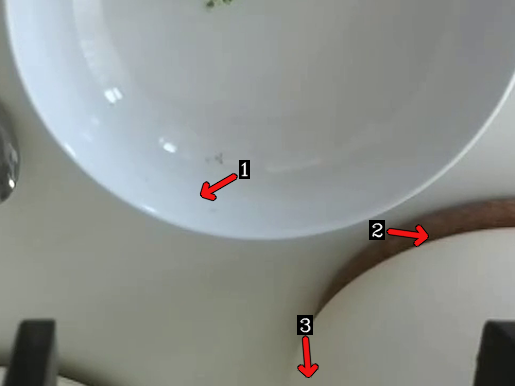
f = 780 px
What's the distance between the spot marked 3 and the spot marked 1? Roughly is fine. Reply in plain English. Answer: ~9 centimetres
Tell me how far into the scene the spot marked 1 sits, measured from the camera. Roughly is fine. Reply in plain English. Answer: Roughly 34 centimetres from the viewpoint.
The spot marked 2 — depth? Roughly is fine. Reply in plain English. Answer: About 38 centimetres from the camera.
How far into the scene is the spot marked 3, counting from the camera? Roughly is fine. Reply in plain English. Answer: Its depth is about 35 centimetres.
